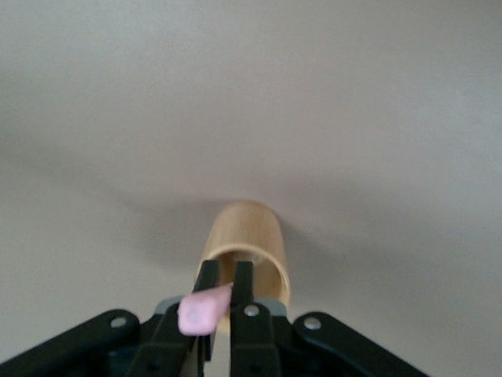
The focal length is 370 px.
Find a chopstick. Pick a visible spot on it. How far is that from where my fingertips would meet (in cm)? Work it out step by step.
Where the fingertips would meet: at (229, 284), depth ≈ 16.4 cm
Chopstick: at (203, 310), depth ≈ 11.5 cm
Forward = object depth - fingertip depth = 11.5 - 16.4 = -4.9 cm
Right of the fingertips ≈ -0.5 cm
Down from the fingertips ≈ -0.9 cm
Total distance = √(forward² + right² + down²) = √((-4.9)² + (-0.5)² + (-0.9)²) = 5.0 cm
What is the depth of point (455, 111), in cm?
39.8
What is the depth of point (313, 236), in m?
0.426
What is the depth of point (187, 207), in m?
0.422
